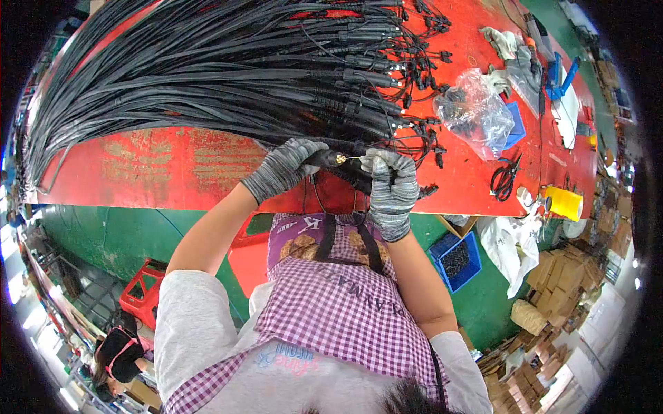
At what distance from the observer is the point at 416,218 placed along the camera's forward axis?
4.354ft

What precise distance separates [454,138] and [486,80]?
0.836ft

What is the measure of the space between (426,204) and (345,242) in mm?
306

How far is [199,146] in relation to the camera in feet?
1.55

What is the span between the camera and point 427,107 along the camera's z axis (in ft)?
1.58

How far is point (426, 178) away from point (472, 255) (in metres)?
1.22

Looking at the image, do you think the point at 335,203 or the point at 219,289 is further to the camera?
the point at 335,203

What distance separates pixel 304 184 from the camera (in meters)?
0.53

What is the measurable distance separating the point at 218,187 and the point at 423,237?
4.265ft

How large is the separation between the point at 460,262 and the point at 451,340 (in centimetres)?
142.6

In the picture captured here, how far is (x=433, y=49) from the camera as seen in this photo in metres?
0.43

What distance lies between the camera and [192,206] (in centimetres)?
52.5

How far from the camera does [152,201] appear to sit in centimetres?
50.4

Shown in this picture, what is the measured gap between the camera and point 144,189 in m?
0.49

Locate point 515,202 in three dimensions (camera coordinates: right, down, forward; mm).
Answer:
(708, -32, 555)

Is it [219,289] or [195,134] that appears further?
[195,134]

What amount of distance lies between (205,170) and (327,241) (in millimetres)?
371

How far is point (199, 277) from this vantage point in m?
0.25

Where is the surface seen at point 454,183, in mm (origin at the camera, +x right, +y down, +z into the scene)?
(382, -81, 543)

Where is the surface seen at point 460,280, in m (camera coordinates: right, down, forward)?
(1.027, 0.534, 1.319)
